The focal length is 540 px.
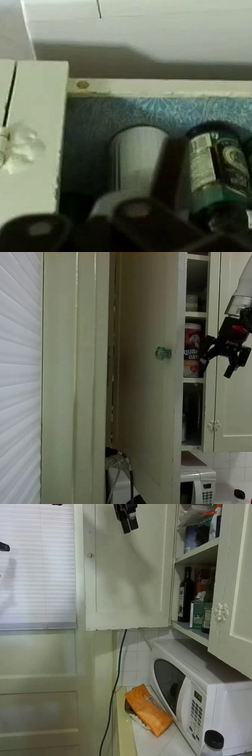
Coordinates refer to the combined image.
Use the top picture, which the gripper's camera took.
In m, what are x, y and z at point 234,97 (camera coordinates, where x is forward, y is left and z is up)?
(0.581, -0.118, 0.030)

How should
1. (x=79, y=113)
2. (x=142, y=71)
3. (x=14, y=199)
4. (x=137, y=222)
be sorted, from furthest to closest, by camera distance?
(x=142, y=71)
(x=79, y=113)
(x=14, y=199)
(x=137, y=222)

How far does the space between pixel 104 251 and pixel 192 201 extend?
41.8 cm

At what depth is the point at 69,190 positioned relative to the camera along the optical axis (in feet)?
2.165

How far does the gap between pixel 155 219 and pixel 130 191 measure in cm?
41.9

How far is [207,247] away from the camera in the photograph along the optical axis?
96 millimetres

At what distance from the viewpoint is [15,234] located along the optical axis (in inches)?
4.42

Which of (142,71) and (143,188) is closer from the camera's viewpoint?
(143,188)

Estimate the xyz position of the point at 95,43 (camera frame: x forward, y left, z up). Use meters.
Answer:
(0.633, 0.033, 0.094)

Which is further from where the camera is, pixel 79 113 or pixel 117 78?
pixel 117 78

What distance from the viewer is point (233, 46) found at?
2.095 ft

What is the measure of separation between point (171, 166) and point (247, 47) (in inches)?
20.86

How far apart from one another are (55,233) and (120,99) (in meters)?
0.469

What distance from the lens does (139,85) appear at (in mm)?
593

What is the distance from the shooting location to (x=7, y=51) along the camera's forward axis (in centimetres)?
95.8

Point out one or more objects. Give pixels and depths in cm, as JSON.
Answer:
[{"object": "white can", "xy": [138, 159], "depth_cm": 56.1}, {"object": "jar", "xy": [221, 169], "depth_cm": 54.5}]

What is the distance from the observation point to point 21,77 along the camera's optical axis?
1.805 ft

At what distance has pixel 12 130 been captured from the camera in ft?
1.634
